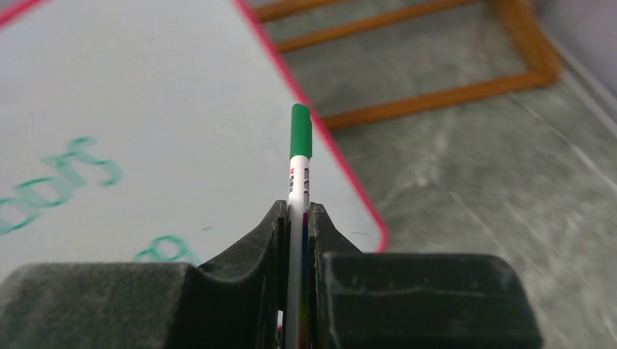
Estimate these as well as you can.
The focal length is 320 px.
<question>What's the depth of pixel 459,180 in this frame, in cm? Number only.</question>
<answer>33.8</answer>
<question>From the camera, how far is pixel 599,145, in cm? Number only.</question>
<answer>31.9</answer>
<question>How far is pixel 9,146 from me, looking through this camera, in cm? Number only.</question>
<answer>19.8</answer>
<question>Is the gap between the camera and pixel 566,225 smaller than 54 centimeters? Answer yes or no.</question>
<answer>yes</answer>
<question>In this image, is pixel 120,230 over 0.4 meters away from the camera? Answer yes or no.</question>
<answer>no</answer>
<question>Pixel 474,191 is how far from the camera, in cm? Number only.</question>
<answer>32.8</answer>
